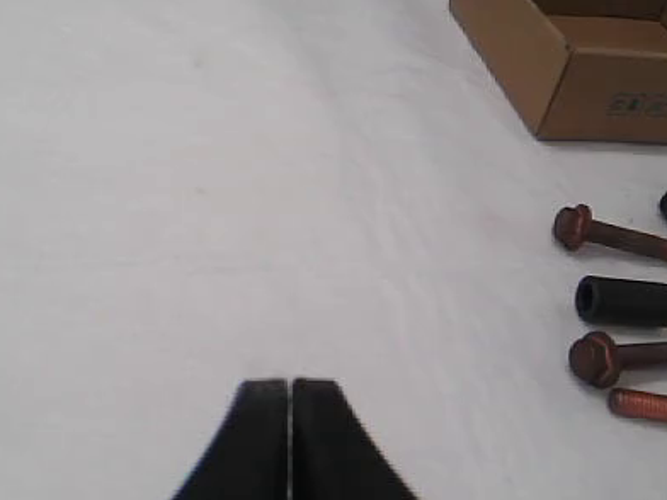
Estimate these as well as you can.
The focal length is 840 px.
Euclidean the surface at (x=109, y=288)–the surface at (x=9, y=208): 6.1 cm
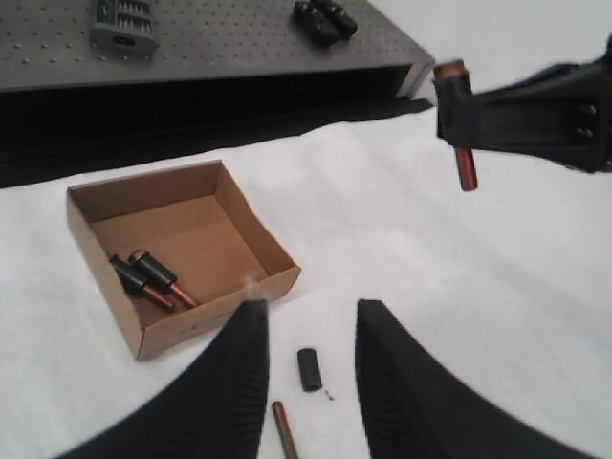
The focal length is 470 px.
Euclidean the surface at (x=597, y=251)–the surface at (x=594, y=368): 23.3 cm
